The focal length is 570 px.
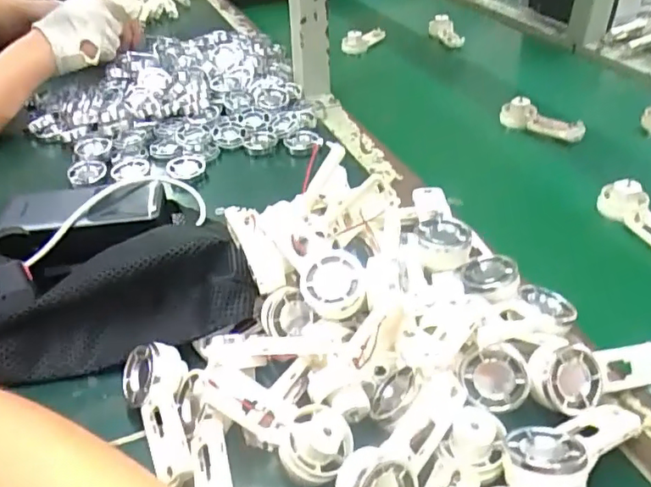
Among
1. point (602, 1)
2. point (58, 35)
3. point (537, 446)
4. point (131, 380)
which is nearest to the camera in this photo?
point (537, 446)

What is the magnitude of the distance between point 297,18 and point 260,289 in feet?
1.371

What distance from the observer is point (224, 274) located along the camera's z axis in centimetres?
38.2

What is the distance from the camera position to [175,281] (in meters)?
0.381

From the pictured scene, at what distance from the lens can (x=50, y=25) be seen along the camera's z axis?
0.675 m

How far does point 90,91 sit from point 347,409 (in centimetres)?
53.1

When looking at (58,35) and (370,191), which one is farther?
(58,35)

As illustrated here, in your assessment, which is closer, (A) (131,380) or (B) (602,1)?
(A) (131,380)

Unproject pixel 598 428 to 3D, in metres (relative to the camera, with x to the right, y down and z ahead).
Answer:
(0.149, 0.102, 0.319)

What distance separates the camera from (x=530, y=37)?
0.940 meters

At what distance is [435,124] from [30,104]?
20.27 inches

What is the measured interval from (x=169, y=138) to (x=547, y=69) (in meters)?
0.584

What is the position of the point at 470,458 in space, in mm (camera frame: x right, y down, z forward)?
(78, 117, 314)

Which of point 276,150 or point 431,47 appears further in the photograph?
point 431,47

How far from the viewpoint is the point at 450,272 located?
407 mm

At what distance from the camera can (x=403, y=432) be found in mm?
307

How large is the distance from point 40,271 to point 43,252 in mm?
16

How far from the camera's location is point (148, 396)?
1.112 feet

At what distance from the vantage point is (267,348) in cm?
34.5

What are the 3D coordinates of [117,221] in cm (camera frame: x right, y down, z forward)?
(-16.7, -1.8, 44.8)

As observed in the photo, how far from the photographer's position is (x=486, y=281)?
15.82 inches

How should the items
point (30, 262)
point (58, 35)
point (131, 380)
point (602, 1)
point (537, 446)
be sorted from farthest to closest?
point (602, 1)
point (58, 35)
point (30, 262)
point (131, 380)
point (537, 446)

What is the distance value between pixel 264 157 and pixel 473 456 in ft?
1.264
